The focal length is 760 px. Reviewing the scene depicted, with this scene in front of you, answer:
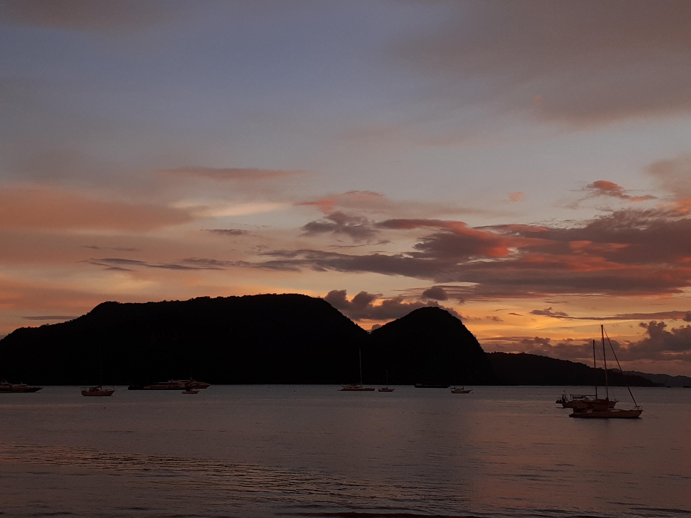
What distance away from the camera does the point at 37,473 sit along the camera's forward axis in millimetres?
44921

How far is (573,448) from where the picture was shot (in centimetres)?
7051

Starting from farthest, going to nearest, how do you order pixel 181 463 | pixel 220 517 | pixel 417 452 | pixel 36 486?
pixel 417 452 > pixel 181 463 > pixel 36 486 > pixel 220 517

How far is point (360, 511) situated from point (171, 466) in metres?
20.4

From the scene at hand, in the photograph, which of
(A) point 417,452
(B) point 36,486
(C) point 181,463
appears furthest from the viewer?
(A) point 417,452

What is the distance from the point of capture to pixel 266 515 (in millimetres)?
31731

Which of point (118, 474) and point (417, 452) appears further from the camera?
point (417, 452)

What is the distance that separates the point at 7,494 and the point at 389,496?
18733mm

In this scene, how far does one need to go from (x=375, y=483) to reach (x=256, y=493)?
791 cm

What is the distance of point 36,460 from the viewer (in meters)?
52.1

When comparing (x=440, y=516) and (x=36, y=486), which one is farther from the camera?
(x=36, y=486)

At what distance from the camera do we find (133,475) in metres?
44.1

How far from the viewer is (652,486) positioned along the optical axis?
45.0 metres

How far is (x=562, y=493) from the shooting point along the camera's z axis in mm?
41071

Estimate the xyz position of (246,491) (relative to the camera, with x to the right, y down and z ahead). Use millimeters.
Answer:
(-5071, 11810, 38613)

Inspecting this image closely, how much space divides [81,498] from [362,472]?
732 inches

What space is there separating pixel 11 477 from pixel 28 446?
2250cm

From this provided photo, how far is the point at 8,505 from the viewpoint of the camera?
33198 mm

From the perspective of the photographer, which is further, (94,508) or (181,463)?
(181,463)

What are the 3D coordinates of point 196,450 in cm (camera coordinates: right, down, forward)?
(-1206, 1551, 6097)

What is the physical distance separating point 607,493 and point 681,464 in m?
20.1

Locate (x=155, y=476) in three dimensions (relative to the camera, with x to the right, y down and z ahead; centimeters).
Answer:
(-1114, 1276, 4421)

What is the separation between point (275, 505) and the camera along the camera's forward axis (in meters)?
34.2
